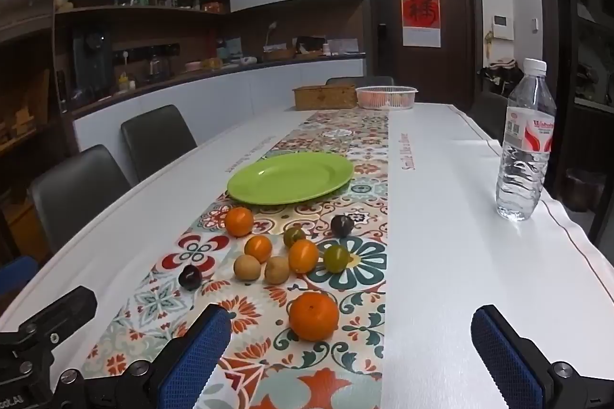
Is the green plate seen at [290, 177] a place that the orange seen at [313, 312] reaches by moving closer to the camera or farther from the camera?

farther

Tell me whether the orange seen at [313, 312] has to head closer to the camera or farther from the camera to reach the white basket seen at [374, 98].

farther

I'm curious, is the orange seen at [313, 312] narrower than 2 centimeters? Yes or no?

no

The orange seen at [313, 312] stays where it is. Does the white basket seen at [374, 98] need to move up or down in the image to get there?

down

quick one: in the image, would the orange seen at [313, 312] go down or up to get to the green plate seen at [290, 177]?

up

